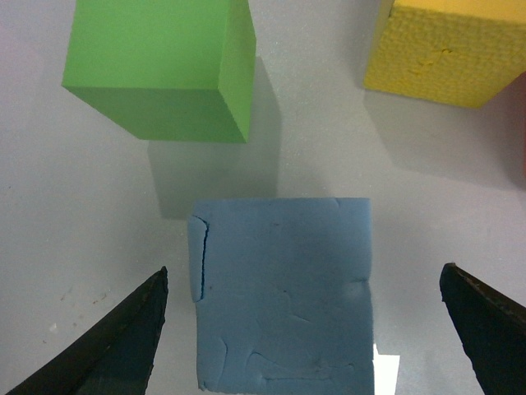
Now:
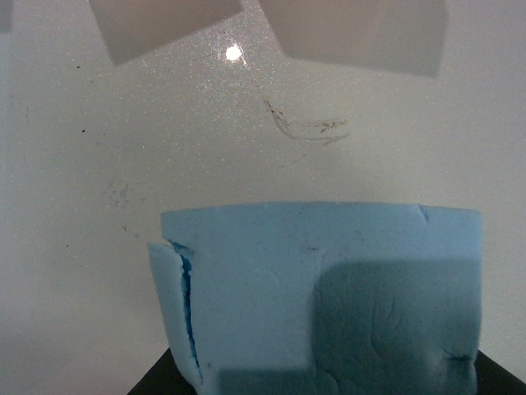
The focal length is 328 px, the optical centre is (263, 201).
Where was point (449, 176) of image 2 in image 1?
out of view
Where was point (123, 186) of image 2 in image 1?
out of view
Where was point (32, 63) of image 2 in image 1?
out of view
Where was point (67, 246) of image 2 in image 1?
out of view
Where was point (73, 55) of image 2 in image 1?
out of view
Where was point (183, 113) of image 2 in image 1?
out of view
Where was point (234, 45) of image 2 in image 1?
out of view
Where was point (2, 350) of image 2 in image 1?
out of view
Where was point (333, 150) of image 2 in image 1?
out of view
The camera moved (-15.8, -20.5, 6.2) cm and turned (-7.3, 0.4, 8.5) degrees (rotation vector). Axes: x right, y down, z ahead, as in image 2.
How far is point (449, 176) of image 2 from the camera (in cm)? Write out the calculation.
Same point in image 1: out of view, so can't triangulate
Depth ≈ 12.7 cm
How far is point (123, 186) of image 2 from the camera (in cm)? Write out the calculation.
Same point in image 1: out of view, so can't triangulate
Depth ≈ 14.0 cm
